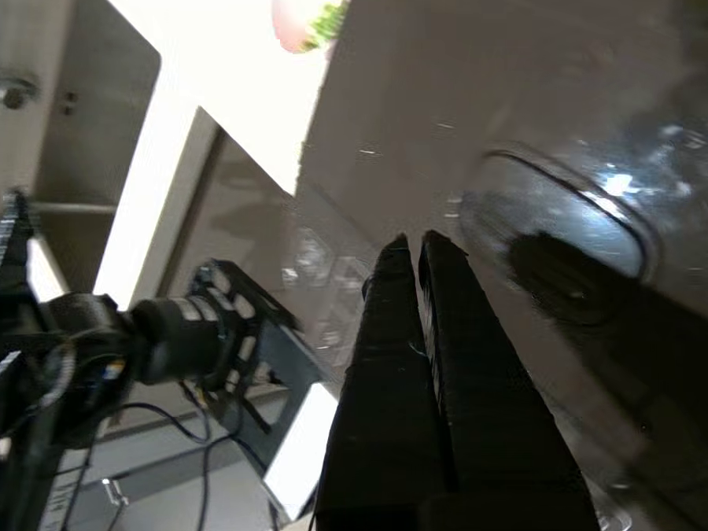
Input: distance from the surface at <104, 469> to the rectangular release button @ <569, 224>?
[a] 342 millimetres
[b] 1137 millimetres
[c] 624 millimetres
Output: b
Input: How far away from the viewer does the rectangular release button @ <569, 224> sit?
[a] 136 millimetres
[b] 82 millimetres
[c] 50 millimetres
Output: a
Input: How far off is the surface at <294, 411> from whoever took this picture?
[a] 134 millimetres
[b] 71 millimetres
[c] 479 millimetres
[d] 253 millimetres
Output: c
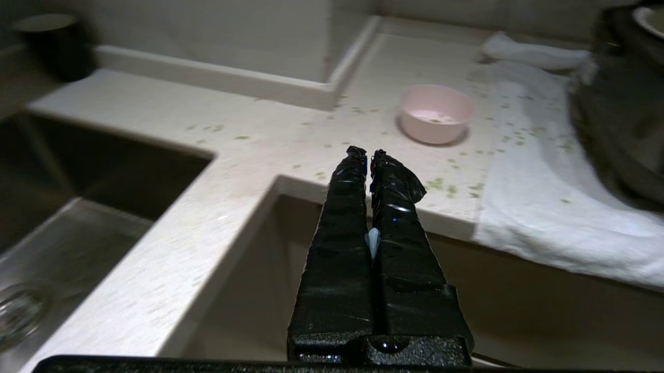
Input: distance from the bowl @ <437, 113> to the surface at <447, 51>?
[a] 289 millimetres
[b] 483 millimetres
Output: a
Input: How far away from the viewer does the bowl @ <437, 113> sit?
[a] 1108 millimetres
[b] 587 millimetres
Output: b
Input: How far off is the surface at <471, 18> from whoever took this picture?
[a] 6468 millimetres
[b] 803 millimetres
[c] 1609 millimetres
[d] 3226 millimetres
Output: b
